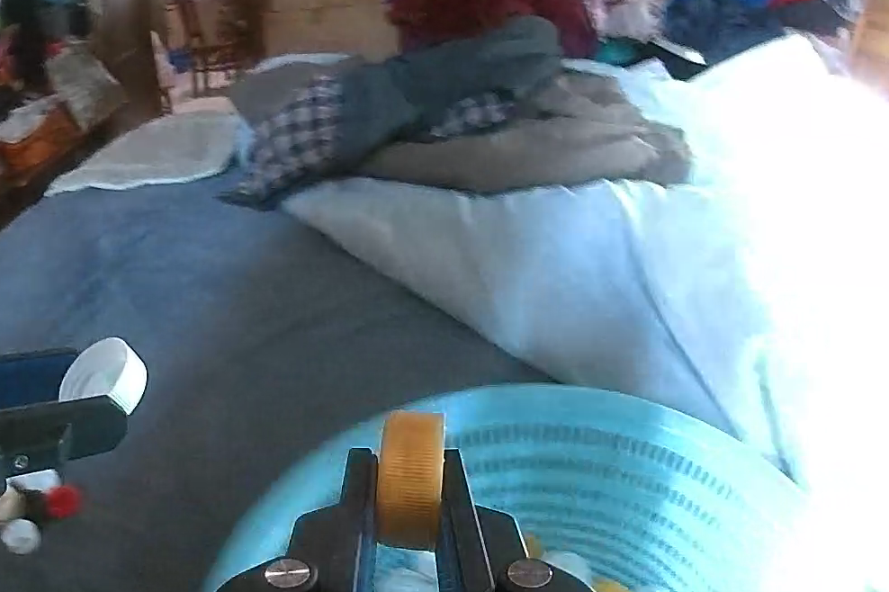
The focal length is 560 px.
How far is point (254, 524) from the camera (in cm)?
28.9
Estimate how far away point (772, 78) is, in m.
0.978
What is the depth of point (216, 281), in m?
0.698
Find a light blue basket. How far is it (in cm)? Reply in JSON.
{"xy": [621, 481], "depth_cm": 35.9}
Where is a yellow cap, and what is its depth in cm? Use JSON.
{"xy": [406, 523], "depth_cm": 9.8}
